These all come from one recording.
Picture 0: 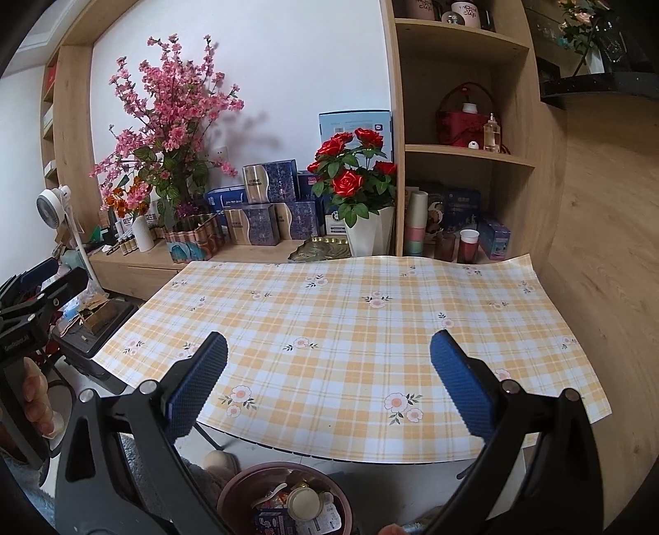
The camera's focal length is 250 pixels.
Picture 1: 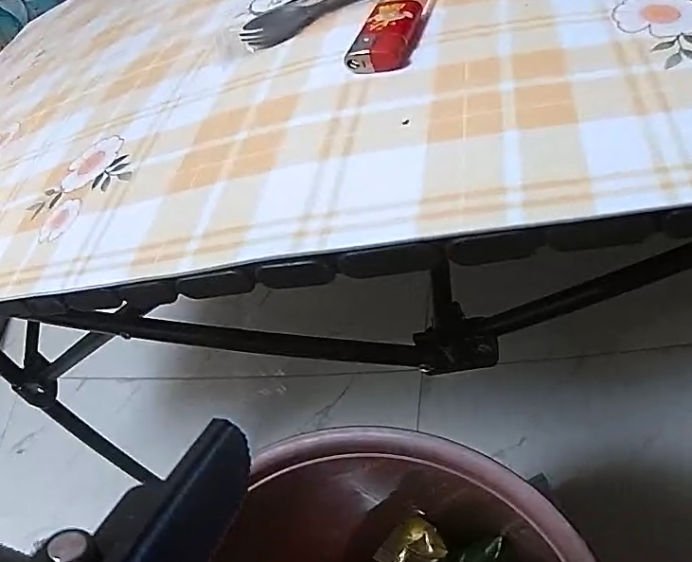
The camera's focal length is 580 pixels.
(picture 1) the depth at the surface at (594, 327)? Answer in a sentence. I'd estimate 25.8 inches.
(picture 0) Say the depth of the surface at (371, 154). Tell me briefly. Approximately 24.8 inches.
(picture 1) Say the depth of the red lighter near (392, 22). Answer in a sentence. The depth is 9.0 inches.
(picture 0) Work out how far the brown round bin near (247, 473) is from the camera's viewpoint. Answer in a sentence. I'd estimate 14.3 inches.
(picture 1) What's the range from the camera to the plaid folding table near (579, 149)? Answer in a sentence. The depth is 6.2 inches.
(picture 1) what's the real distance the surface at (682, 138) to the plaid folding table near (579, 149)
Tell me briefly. 1.2 inches or so.
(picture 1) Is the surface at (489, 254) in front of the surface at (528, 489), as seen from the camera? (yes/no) Yes.
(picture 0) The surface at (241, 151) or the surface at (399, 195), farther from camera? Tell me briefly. Farther: the surface at (241, 151)
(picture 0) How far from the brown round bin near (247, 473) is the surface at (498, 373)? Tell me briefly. About 21.0 inches apart.
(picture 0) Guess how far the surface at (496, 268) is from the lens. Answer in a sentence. That's 26.9 inches.
